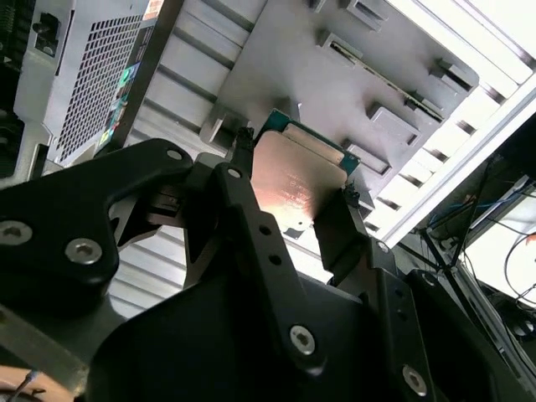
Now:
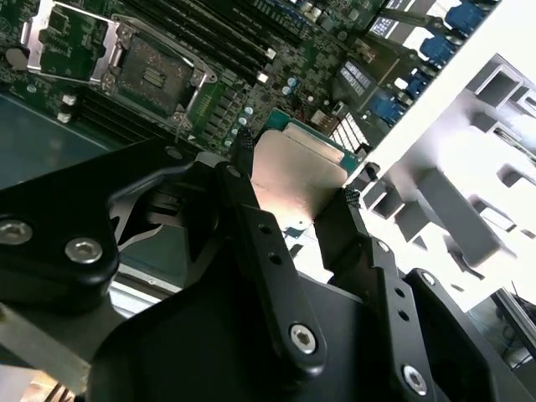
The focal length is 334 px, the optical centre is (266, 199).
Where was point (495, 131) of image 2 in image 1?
[333, 45]
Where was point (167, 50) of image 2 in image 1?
out of view
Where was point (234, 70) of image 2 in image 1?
out of view
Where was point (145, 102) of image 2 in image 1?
out of view
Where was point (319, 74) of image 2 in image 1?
out of view
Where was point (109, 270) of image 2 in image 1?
on the gripper
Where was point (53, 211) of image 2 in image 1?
on the gripper
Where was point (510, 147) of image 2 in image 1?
[365, 72]
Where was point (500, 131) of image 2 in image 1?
[335, 44]
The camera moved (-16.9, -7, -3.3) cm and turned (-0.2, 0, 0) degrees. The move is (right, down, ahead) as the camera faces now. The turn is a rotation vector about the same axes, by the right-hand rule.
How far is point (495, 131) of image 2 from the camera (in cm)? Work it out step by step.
Same point in image 1: (333, 45)
Lens distortion: small
With the camera's turn undone = (333, 45) rotated by (0.2, 0, 0) degrees = (333, 44)
Shift in x = 333 - 495 = -162 px
Pixels from centre = 333 - 266 = 67 px
Depth = (focal length × move right - pixels from centre × move ahead) / shift = (334 × (-16.9) - 67 × (-3.3)) / (-162) = (-5644.6 - (-221.1)) / (-162) = -5423.5 / (-162) = 33.5 cm
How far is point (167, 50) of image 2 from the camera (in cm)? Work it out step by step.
Same point in image 1: out of view, so can't triangulate
Estimated depth ≈ 29.9 cm
